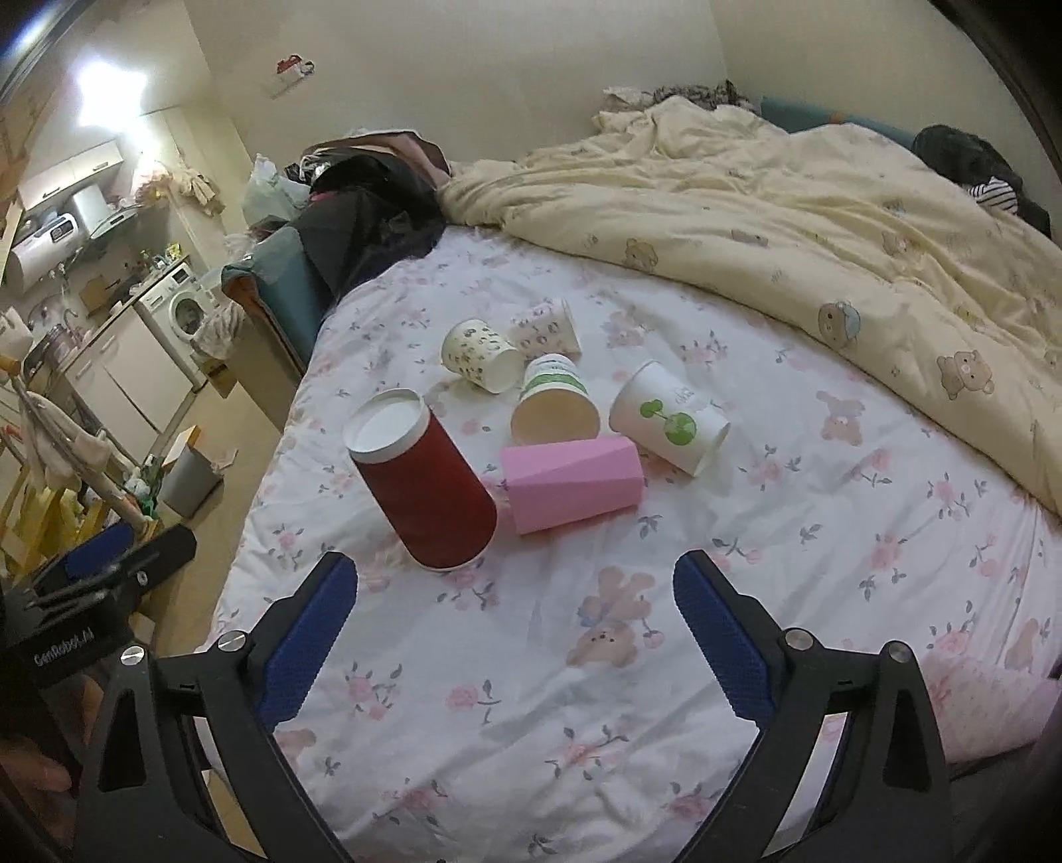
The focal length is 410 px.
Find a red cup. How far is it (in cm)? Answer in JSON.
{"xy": [433, 498], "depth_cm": 26.3}
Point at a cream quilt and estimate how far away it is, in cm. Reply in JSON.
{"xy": [828, 229], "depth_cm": 39.0}
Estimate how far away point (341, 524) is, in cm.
36.2
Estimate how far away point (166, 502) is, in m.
1.157
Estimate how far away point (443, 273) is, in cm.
68.5
